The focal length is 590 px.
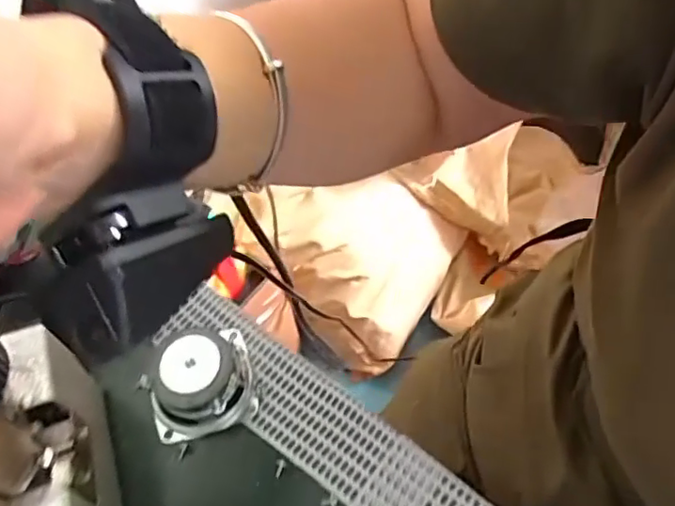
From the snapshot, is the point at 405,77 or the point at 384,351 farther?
the point at 384,351

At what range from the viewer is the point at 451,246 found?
1.053 meters

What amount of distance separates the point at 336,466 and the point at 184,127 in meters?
0.201

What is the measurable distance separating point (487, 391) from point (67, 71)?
1.044ft

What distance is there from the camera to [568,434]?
0.333 meters

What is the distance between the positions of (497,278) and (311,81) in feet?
3.026

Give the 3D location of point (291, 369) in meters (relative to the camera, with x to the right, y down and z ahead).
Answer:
(-0.026, 0.065, 0.331)

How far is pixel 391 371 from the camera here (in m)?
1.067

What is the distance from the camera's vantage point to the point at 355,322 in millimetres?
978

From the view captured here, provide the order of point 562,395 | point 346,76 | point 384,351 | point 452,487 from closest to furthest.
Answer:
point 346,76 < point 452,487 < point 562,395 < point 384,351

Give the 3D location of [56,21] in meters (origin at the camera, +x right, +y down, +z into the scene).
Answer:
(-0.070, -0.058, 0.147)

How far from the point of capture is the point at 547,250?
1052 mm

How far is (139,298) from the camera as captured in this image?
16.5 cm

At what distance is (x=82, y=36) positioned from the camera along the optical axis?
14.8cm

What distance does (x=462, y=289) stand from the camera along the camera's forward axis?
1106 mm

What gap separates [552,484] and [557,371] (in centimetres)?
6.7

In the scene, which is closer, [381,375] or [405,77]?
[405,77]

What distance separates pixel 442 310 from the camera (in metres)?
1.107

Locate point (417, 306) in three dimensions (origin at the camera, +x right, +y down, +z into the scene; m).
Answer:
(0.147, 0.097, 1.072)

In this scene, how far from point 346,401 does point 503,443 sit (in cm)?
11.3

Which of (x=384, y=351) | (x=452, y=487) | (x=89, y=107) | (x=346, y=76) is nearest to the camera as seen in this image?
(x=89, y=107)

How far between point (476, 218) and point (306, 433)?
755 mm

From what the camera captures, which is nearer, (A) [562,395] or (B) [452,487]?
(B) [452,487]
